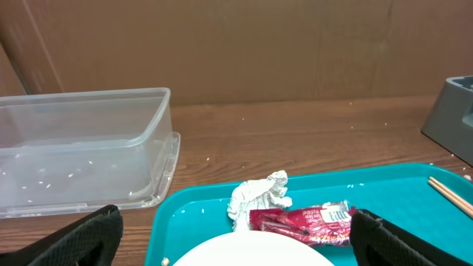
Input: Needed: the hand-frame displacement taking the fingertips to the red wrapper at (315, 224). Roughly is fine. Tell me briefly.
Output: The red wrapper at (315, 224) is 0.09 meters to the right, 0.14 meters down and 0.13 meters forward.
